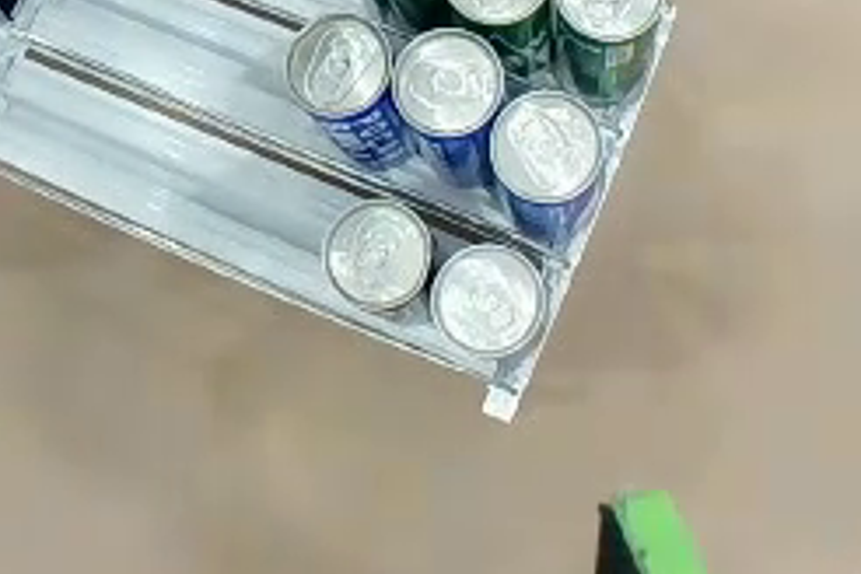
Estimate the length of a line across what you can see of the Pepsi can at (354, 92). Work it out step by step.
Physical size ≈ 4.2 cm
Edge pixels: (301, 105), (389, 84)
Size in the image = √((389 - 301)² + (105 - 84)²) = 90 px
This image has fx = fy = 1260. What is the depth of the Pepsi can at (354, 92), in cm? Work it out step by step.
Distance from the camera = focal length · physical size / size in the image = 1260 · 4.2 / 90 = 58.8 cm
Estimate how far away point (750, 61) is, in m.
0.68
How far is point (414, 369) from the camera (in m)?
0.69
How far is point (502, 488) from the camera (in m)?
0.66
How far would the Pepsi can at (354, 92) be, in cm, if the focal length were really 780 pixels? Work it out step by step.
Distance from the camera = focal length · physical size / size in the image = 780 · 4.2 / 90 = 36.4 cm
